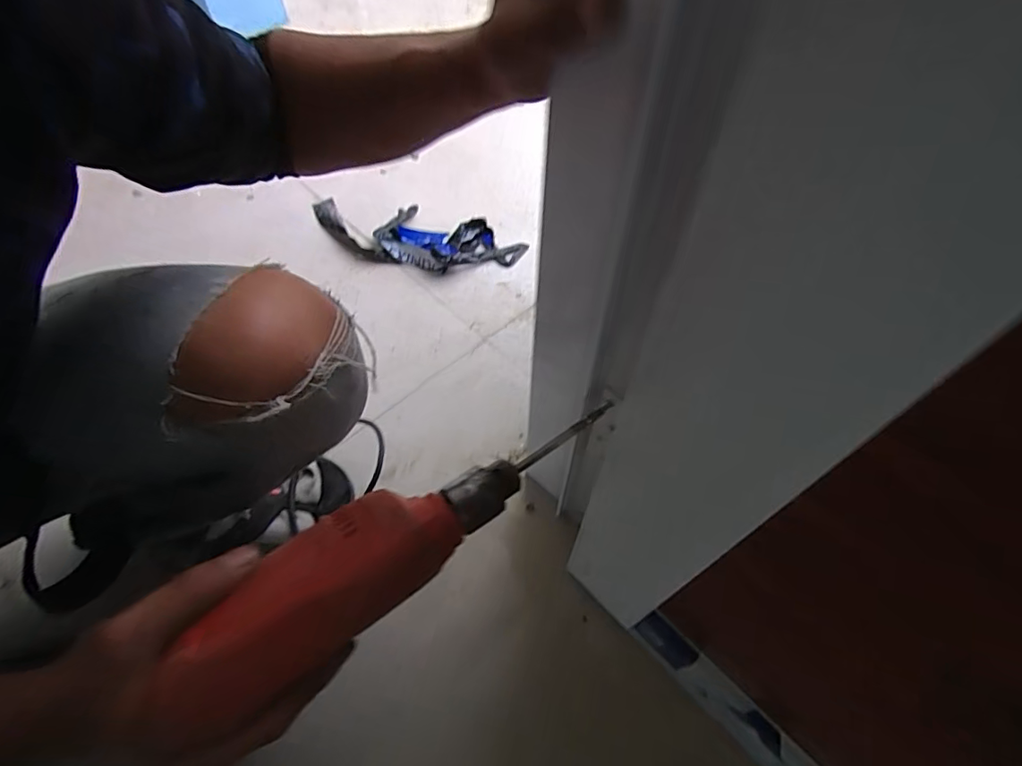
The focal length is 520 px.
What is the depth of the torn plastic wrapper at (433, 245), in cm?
84.4
